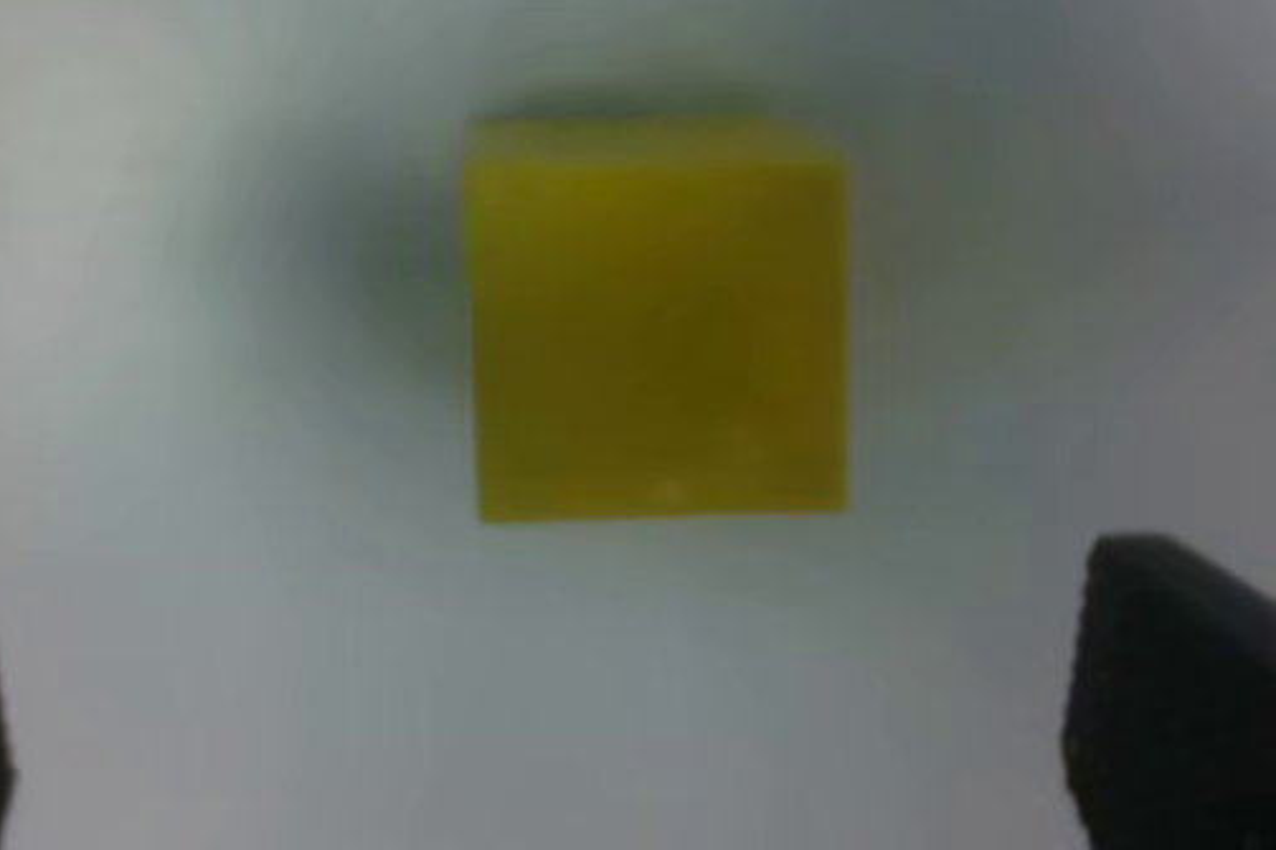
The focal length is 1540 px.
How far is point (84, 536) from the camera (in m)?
0.197
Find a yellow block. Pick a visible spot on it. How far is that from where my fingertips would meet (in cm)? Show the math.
Where the fingertips would meet: at (501, 627), depth ≈ 12.0 cm
Yellow block: at (658, 265), depth ≈ 15.7 cm
Ahead = object depth - fingertip depth = 15.7 - 12.0 = 3.7 cm
Right of the fingertips ≈ 1.7 cm
Down from the fingertips ≈ -2.8 cm
Straight-line distance = √(ahead² + right² + down²) = √(3.7² + 1.7² + (-2.8)²) = 4.9 cm
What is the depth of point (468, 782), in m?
0.203
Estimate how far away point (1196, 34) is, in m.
0.188
